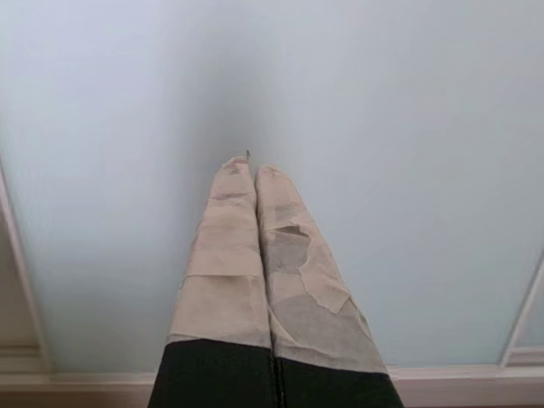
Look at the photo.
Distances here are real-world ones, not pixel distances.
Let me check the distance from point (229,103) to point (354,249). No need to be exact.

0.29 m

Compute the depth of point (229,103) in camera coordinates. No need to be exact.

0.61 m

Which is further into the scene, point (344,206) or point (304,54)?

Point (344,206)

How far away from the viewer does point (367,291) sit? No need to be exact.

0.78 m

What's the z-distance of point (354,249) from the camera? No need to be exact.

0.74 m

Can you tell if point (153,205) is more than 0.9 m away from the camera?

No

